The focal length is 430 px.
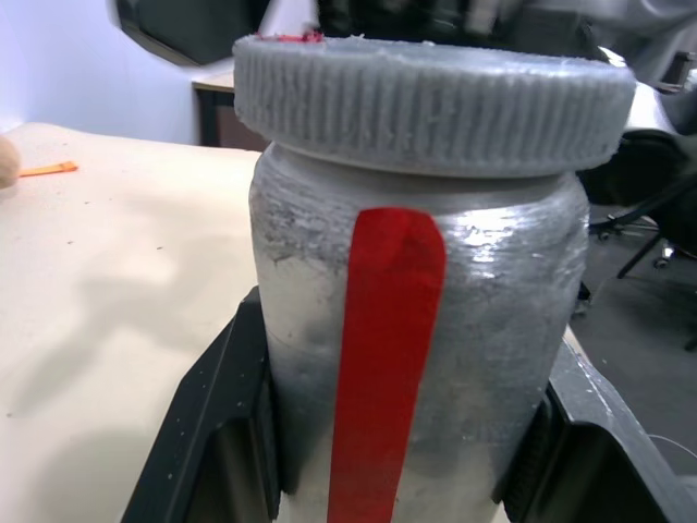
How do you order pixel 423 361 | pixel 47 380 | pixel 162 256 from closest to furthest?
pixel 423 361
pixel 47 380
pixel 162 256

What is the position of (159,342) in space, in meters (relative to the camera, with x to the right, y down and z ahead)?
(-0.120, 0.051, 0.272)

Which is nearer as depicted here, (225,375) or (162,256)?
(225,375)

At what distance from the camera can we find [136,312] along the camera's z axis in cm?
29.6

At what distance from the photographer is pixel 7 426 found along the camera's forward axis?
0.21 m

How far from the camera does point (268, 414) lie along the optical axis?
63 millimetres

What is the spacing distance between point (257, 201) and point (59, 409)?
0.23 m

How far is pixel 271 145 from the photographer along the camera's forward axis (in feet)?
0.20

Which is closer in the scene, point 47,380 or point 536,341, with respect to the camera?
point 536,341

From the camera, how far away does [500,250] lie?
0.175ft

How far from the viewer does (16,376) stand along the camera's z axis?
0.24 m

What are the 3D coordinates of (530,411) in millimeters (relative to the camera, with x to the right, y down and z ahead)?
(26, 21, 61)

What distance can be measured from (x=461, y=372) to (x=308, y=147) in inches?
1.34

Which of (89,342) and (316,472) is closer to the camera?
(316,472)

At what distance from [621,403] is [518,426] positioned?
15 mm

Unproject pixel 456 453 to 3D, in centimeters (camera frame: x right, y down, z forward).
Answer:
(1.5, 2.6, 5.9)

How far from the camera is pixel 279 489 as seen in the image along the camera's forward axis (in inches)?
2.77

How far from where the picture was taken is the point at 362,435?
5.8cm

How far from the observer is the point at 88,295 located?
307 mm

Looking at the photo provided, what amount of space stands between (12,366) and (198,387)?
0.845 ft

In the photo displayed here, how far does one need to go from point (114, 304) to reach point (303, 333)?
29.3 cm

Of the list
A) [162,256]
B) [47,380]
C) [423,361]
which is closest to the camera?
[423,361]

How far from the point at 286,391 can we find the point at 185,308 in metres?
0.26
